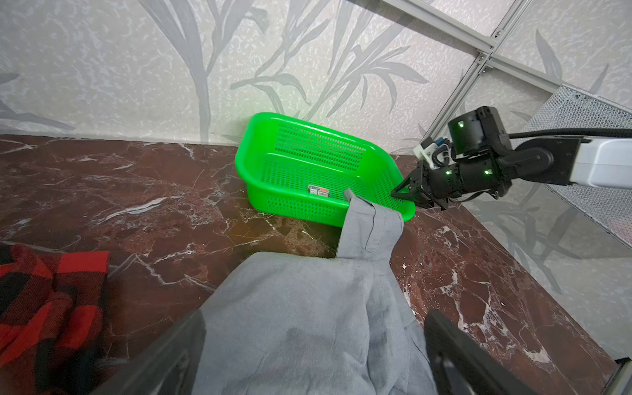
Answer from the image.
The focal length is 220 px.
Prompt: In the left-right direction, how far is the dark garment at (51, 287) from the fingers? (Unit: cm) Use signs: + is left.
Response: 27.2

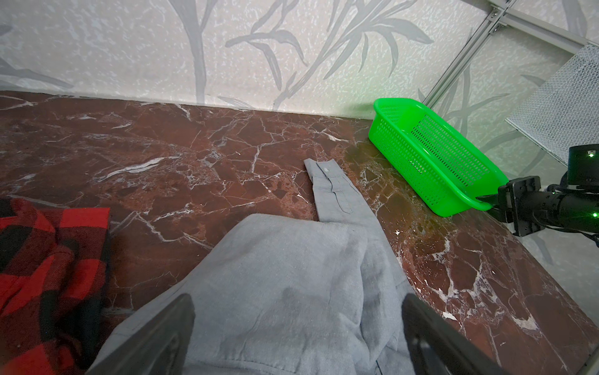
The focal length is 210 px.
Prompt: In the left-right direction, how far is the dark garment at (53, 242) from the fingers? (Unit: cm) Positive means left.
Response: 25.3

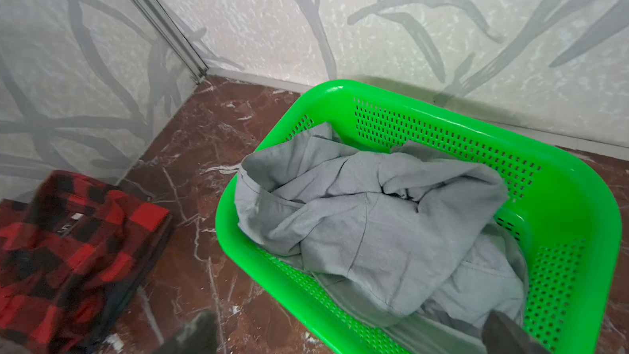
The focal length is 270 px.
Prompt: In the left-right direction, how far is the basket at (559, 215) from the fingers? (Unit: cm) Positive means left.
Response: -23.1

